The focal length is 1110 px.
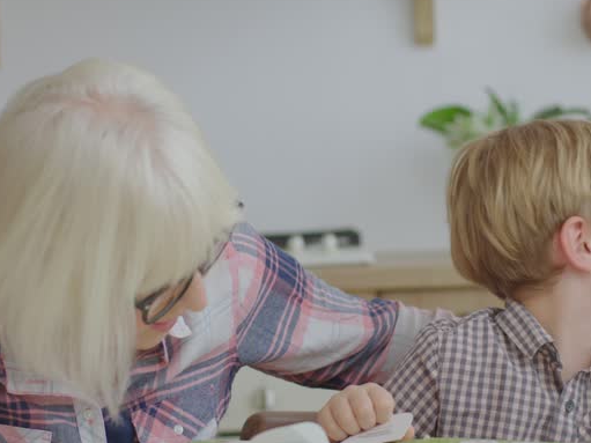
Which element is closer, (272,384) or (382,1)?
(272,384)

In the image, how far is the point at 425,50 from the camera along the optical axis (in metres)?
2.85

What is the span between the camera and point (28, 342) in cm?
91

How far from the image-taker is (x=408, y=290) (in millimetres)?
2389

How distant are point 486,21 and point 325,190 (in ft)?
1.95

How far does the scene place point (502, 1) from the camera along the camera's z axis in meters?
2.83

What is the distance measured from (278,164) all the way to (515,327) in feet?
5.45

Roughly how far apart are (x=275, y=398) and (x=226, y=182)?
1430 mm

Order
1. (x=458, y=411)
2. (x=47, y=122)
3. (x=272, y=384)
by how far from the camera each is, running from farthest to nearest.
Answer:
(x=272, y=384) > (x=458, y=411) > (x=47, y=122)

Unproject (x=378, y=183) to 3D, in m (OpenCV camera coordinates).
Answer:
(0.22, -0.10, 2.88)

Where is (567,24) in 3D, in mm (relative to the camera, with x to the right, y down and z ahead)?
(689, -498, 2827)

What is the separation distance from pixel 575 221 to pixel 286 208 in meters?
1.65

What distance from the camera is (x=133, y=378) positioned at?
1185mm

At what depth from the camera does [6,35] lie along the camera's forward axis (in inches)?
112

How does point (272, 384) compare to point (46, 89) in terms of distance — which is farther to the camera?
point (272, 384)

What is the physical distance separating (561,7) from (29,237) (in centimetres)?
220

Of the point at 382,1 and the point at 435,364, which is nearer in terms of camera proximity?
the point at 435,364

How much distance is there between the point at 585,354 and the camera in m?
1.27

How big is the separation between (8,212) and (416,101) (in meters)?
2.05

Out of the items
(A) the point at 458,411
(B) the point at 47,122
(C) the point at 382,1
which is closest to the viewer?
(B) the point at 47,122

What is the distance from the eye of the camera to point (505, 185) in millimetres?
1300

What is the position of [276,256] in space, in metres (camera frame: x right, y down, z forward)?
(-0.02, 0.04, 1.36)

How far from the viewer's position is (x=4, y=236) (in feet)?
2.95
